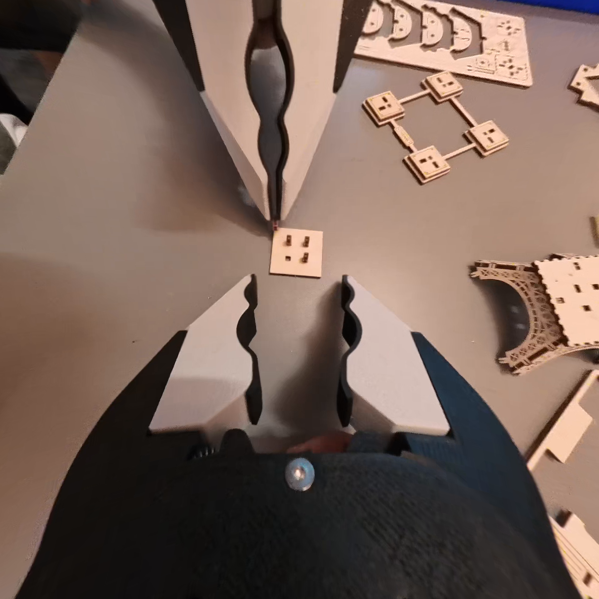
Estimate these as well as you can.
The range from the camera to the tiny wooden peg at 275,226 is 158 millimeters.
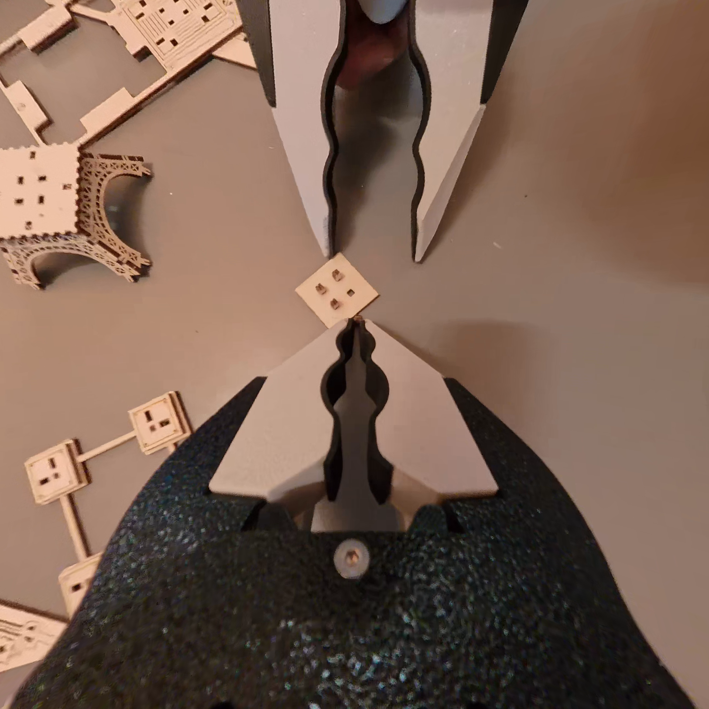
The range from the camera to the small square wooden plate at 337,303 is 158 millimeters.
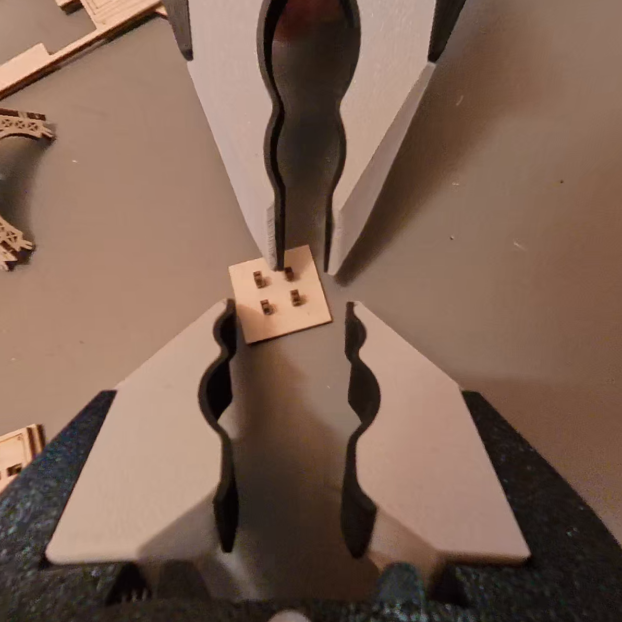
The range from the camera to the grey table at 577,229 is 162 millimeters.
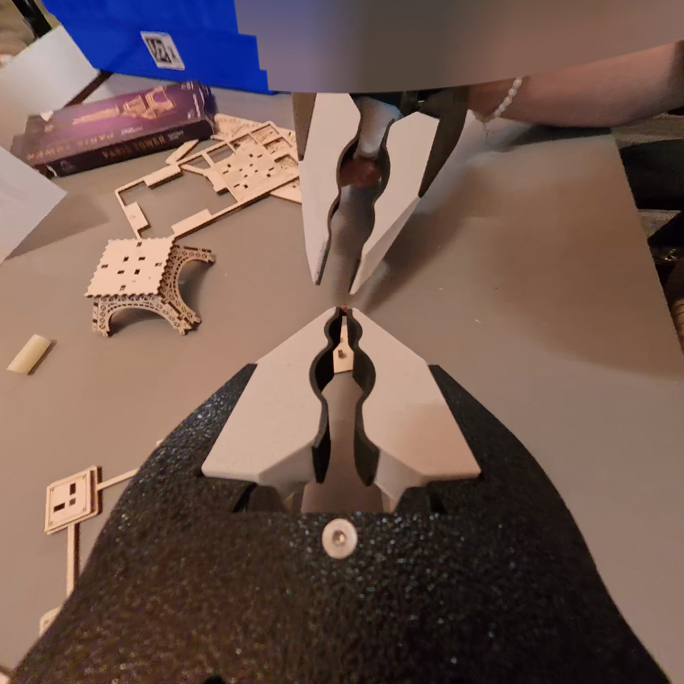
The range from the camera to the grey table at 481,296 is 202 millimeters.
